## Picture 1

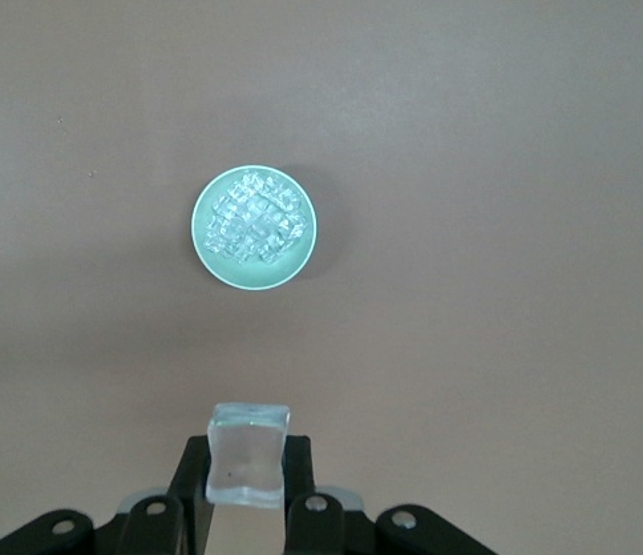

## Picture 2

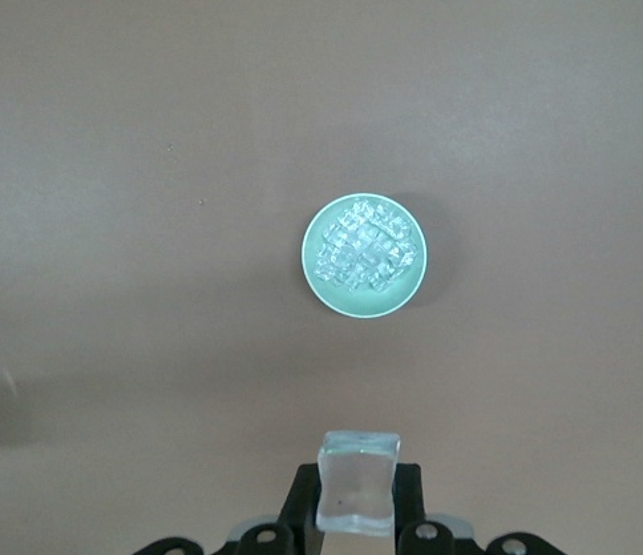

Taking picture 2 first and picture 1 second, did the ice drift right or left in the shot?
Left

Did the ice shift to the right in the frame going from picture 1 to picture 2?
Yes

